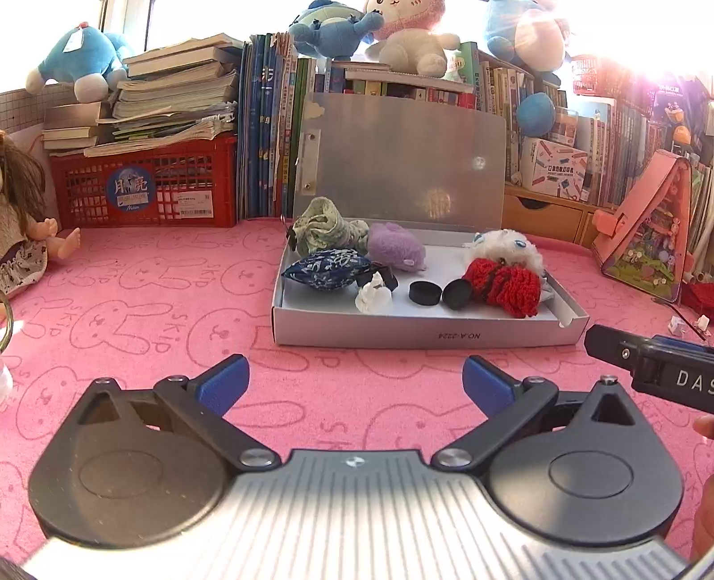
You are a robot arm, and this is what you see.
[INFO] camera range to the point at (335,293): 31 cm
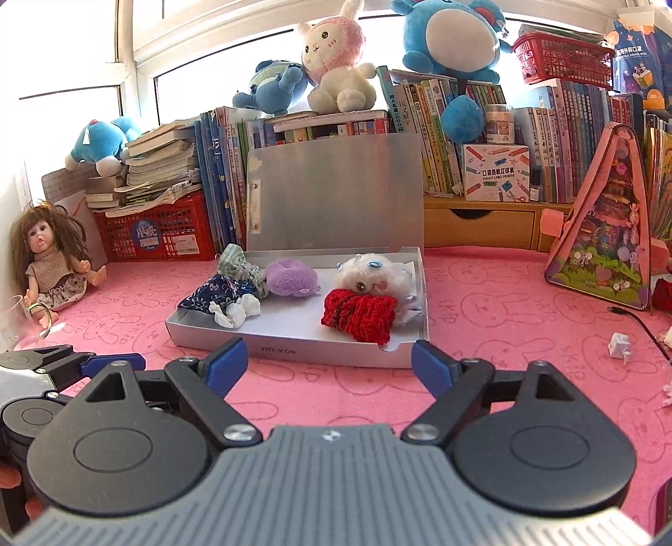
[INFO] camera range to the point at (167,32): 59 cm
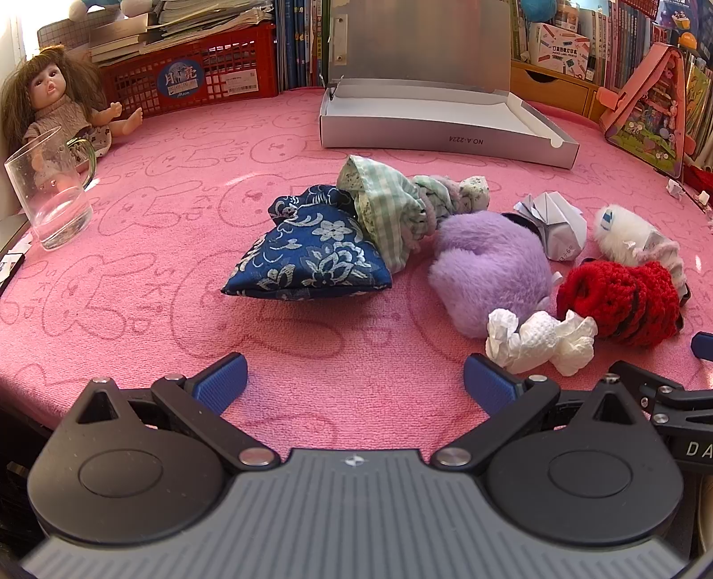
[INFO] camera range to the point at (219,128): 39 cm
